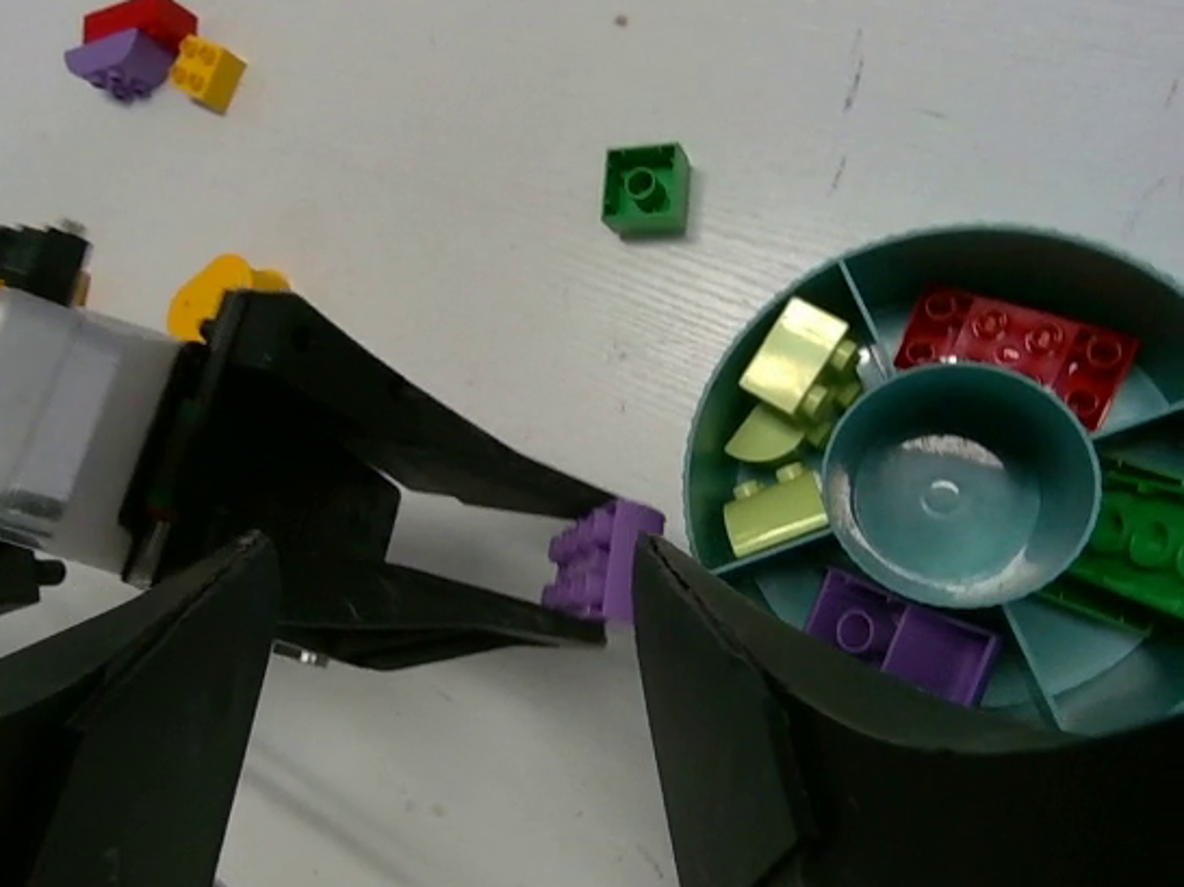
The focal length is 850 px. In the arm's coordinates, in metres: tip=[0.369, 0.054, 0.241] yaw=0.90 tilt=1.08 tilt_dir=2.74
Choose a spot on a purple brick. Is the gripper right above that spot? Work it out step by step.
Purple brick: pixel (593, 554)
Spot straight below the gripper: (718, 563)
Error right in the image ≈ -0.009 m
Error up in the image ≈ 0.002 m
Image right, in the arm's axes = (cos(yaw), sin(yaw)) = (cos(0.90), sin(0.90)) = (0.622, 0.783)
Image up, in the arm's axes = (-sin(yaw), cos(yaw)) = (-0.783, 0.622)
Move = error right × image right + error up × image up = -0.009 × (0.622, 0.783) + 0.002 × (-0.783, 0.622) = (-0.007, -0.006) m
Goal = tip + move = (0.369, 0.054) + (-0.007, -0.006) = (0.362, 0.048) m
Length of the move = √((-0.007)² + (-0.006)²) = 0.009 m
Lined up (within 0.02 m)? 0.009 < 0.02, so yes
